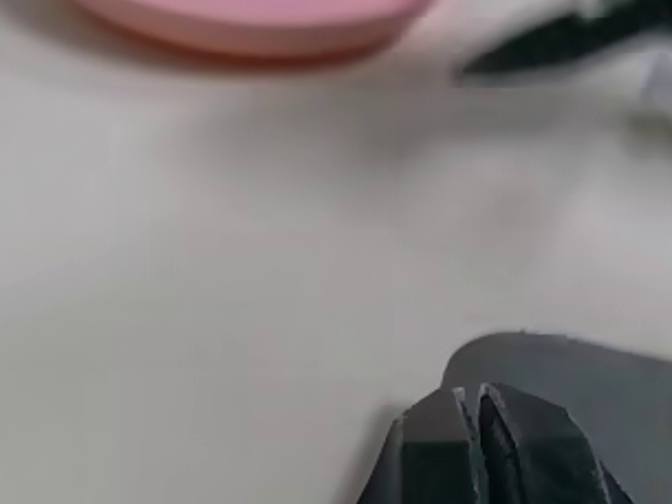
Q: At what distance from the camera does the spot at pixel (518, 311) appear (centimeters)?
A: 25.8
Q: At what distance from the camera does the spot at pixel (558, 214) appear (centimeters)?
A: 30.0
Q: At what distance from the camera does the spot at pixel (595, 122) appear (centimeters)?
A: 34.9
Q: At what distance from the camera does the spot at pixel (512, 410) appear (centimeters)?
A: 7.9
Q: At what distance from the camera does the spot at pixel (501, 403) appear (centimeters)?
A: 8.0
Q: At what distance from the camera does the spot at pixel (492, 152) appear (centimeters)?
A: 32.8
